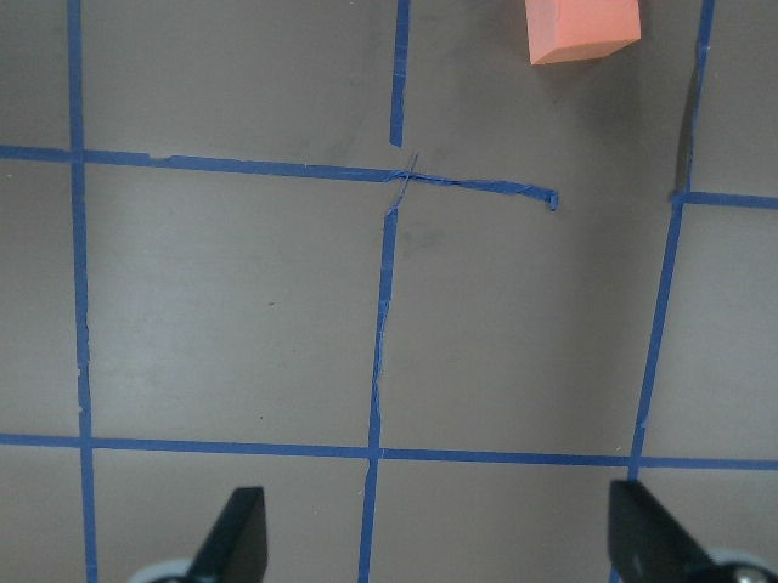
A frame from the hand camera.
**Question:** If the gripper moves 50 centimetres in the direction it points, is it still short of the orange block, or not? Answer yes or no.
**Answer:** No

**Question:** How far do I shift left or right to line up with the orange block (cm)? A rough figure will do.
**Answer:** 11 centimetres to the right

**Question:** From the gripper's perspective, how far above or below its aim is the orange block (cm)? A rough figure will do.
**Answer:** 21 centimetres up

